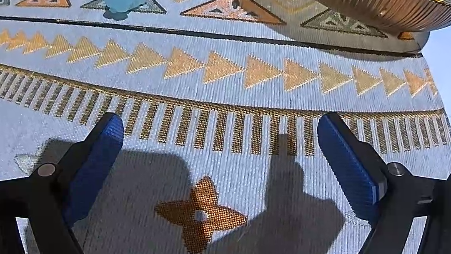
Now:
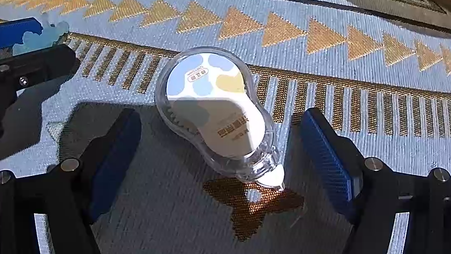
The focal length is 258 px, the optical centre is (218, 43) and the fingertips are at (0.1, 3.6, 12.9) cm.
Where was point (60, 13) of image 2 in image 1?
[22, 53]
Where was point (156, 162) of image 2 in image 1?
[112, 188]
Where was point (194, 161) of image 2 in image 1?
[145, 187]
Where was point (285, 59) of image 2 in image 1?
[224, 94]
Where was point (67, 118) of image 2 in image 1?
[33, 151]
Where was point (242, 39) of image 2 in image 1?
[185, 78]
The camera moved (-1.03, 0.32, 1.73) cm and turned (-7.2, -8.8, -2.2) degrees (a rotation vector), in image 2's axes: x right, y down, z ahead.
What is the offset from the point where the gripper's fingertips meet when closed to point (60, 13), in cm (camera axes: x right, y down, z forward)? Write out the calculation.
In image 1: (22, 53)
Lens distortion: too large to triangulate
Estimated depth ≈ 18.0 cm
Right of the camera ≈ -12.9 cm
Down from the camera ≈ -2.4 cm
Offset = (right, down, depth) − fingertips = (-12.9, -2.4, 18.0) − (0.1, 3.6, 12.9) = (-13.0, -6.0, 5.1) cm
Would closing now pinch that exact spot? no
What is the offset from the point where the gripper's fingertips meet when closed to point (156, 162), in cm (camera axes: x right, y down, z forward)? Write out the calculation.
In image 1: (112, 188)
Lens distortion: too large to triangulate
Estimated depth ≈ 11.2 cm
Right of the camera ≈ -3.0 cm
Down from the camera ≈ 5.7 cm
Offset = (right, down, depth) − fingertips = (-3.0, 5.7, 11.2) − (0.1, 3.6, 12.9) = (-3.1, 2.1, -1.7) cm
Would closing now pinch that exact spot? maybe
